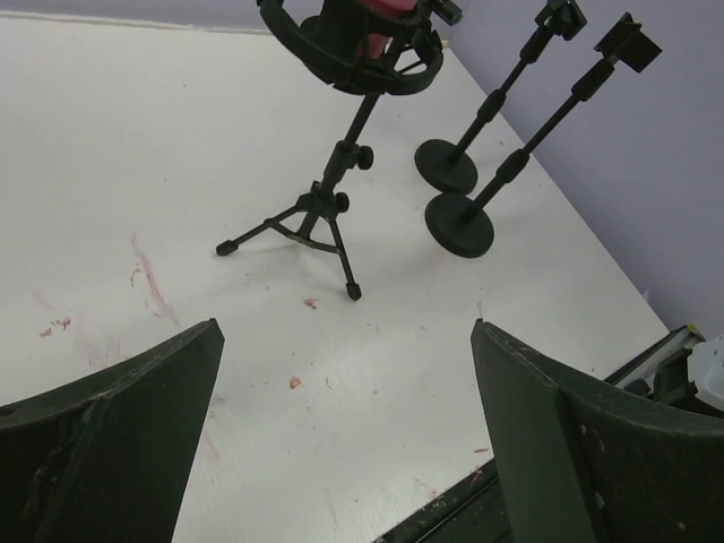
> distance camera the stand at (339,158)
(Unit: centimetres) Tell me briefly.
Maybe 39 cm.
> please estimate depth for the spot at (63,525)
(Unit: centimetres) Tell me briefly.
Roughly 7 cm from the viewpoint.
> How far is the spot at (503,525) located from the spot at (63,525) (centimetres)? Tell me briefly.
They're about 47 cm apart.
